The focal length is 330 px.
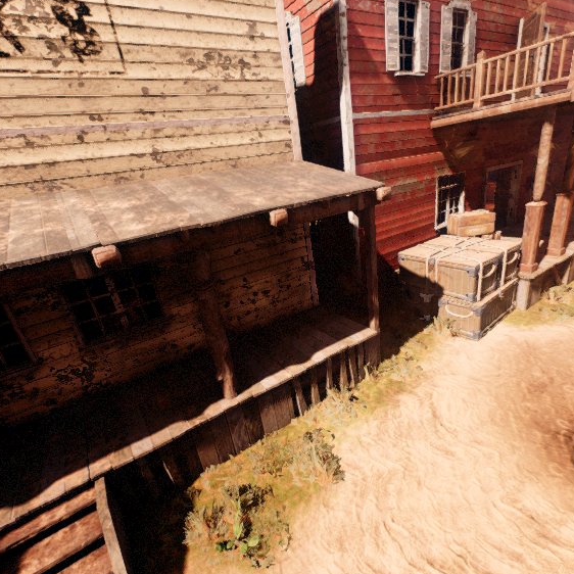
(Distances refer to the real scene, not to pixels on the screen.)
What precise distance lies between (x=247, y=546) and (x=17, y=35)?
22.5 ft

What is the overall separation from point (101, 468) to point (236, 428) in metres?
1.83

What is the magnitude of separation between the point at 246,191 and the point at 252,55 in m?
2.88

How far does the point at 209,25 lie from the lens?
5489mm

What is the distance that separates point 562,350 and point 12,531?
30.4 feet

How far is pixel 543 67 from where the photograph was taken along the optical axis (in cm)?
1099

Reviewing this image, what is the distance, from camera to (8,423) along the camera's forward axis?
5142 millimetres

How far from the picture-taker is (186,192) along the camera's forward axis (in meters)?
4.86

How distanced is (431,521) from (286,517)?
1.80m

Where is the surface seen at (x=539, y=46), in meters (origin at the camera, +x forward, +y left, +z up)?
(6.58, -5.09, 4.81)

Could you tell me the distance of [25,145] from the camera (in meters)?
4.62

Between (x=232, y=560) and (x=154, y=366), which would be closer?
(x=232, y=560)

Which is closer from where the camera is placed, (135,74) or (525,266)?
(135,74)

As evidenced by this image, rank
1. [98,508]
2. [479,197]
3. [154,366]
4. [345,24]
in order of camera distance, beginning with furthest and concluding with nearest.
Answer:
[479,197]
[345,24]
[154,366]
[98,508]

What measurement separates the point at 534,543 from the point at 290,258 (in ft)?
19.1

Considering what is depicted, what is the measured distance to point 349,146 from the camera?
7.55 metres

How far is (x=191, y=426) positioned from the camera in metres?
4.59

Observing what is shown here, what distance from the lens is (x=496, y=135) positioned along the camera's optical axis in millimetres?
10591

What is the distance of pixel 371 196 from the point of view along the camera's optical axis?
5.29 m

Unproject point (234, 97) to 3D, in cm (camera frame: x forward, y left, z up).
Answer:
(593, 90, 328)

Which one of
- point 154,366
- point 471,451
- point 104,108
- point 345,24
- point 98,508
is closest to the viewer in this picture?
point 98,508

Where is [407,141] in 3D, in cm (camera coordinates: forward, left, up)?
(852, -312, 374)
